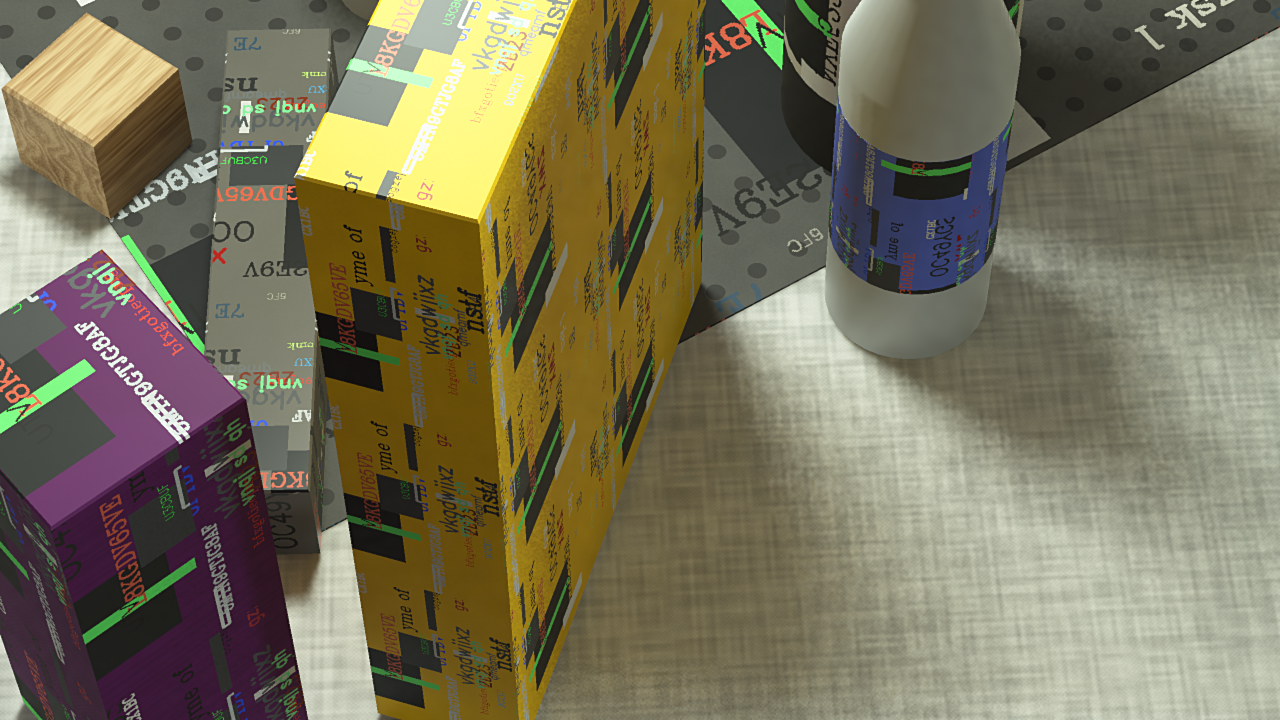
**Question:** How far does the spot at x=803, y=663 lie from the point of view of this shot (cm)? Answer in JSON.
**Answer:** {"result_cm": 108.2}

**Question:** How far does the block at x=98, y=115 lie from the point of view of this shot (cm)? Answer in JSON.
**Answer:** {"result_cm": 116.1}

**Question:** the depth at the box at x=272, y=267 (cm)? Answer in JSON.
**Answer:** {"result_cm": 112.7}

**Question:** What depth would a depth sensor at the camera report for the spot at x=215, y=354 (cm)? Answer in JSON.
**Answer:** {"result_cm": 110.5}

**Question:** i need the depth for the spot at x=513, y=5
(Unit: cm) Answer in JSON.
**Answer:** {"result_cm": 86.3}

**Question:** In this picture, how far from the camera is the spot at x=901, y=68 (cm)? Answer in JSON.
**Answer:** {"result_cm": 103.2}

